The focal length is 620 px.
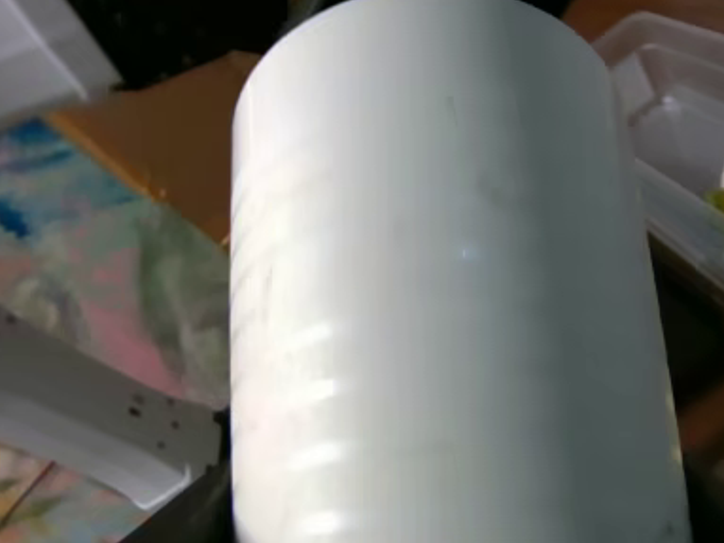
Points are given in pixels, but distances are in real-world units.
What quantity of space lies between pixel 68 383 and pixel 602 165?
0.379 metres

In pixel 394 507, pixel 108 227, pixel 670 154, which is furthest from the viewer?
pixel 108 227

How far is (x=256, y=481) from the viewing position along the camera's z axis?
0.074 metres

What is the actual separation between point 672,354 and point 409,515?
43.5 cm

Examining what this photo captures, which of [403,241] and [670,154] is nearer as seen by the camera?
[403,241]

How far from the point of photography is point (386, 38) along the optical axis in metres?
0.082

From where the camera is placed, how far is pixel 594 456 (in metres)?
0.064

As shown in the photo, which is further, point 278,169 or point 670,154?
point 670,154

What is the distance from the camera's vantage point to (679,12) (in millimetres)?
689

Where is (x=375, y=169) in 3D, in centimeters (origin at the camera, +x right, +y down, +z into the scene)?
(0.2, -1.2, 7.6)

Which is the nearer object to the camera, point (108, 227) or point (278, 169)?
point (278, 169)

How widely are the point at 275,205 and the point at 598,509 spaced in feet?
0.177

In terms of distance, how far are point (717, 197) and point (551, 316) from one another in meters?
0.449

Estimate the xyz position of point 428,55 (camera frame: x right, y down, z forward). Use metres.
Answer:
(0.009, -0.028, 0.080)

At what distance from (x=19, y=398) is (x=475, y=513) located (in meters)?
0.370

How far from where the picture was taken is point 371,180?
75 millimetres

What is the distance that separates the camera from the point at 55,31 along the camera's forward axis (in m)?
0.236

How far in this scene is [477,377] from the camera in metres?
0.065

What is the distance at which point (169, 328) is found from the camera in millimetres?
1049

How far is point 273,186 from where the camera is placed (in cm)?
8.4

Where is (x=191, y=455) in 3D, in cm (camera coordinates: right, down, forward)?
(-11.2, 12.3, 42.7)

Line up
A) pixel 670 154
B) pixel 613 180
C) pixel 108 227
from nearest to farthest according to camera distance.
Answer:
pixel 613 180 → pixel 670 154 → pixel 108 227

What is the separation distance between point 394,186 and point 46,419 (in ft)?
1.203
